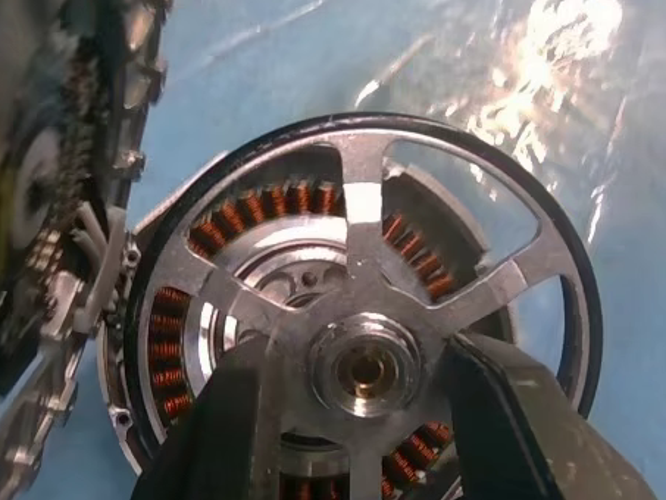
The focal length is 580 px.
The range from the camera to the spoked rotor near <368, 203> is 0.102 m.
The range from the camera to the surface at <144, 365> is 0.102 m.
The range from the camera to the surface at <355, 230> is 0.101 m.
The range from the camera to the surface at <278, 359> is 0.086 m.
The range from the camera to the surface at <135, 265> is 0.103 m.
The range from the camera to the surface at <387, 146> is 0.104 m.
